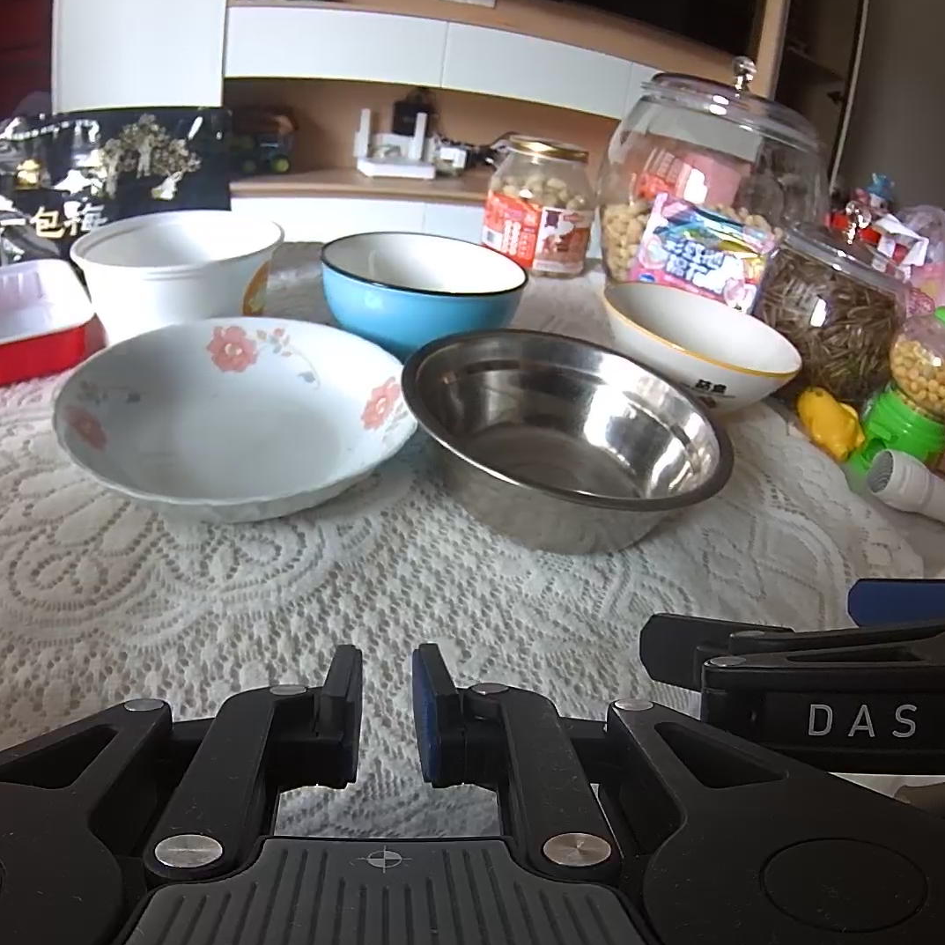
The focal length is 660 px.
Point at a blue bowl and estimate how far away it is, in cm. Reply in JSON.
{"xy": [402, 291], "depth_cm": 37.2}
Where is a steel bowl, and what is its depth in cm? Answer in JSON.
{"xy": [567, 446], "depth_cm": 38.5}
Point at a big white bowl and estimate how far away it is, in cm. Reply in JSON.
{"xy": [685, 318], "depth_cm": 47.4}
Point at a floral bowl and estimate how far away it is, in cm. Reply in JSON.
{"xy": [215, 422], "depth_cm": 36.6}
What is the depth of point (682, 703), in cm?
23.9
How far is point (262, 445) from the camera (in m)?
0.352
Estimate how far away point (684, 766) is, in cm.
7.2
